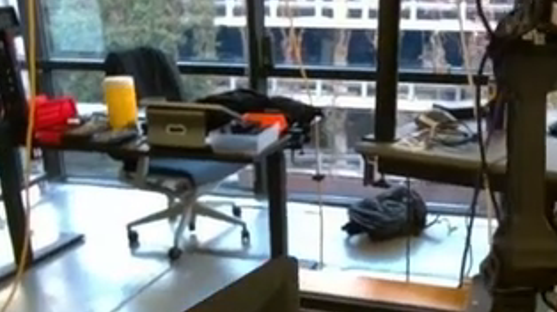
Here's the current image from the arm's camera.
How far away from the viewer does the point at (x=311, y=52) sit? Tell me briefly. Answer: Depth: 3.65 metres.
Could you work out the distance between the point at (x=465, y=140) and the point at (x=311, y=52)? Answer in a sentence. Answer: My estimate is 2.52 metres.
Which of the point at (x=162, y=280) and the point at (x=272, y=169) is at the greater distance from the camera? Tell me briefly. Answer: Probably the point at (x=162, y=280).
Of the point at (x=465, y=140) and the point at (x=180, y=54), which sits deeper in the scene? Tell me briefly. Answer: The point at (x=180, y=54), by depth.
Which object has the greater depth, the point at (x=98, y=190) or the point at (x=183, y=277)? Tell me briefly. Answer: Looks like the point at (x=98, y=190).
